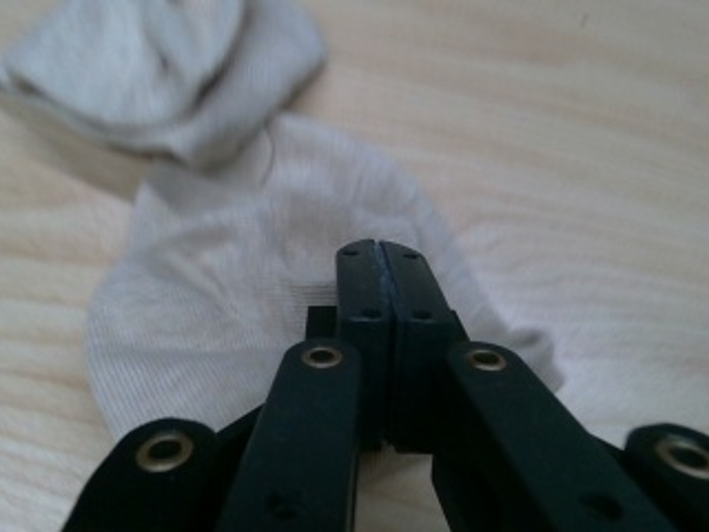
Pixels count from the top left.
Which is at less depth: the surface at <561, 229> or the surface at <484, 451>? The surface at <484, 451>.
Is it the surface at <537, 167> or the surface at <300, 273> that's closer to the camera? The surface at <300, 273>.
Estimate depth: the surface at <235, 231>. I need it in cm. 10.4cm.
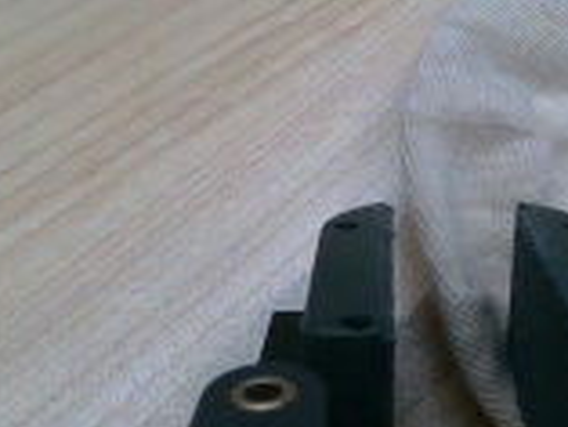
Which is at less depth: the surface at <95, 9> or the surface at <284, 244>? The surface at <284, 244>.
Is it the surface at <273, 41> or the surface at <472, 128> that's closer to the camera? The surface at <472, 128>.
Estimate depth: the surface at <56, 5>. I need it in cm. 15.6cm.
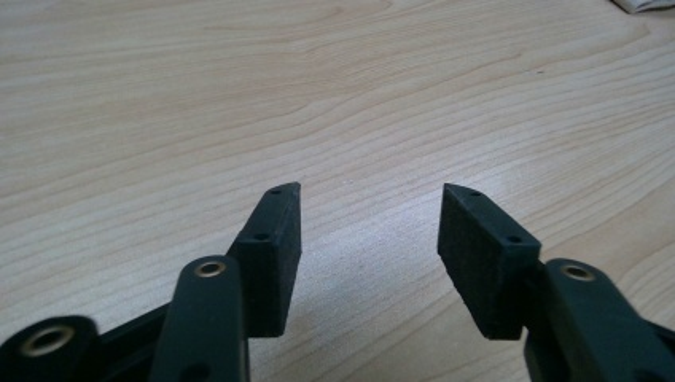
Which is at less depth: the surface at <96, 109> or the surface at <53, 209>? The surface at <53, 209>.
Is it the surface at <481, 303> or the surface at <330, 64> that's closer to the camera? The surface at <481, 303>.
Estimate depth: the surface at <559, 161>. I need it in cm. 17.6cm.
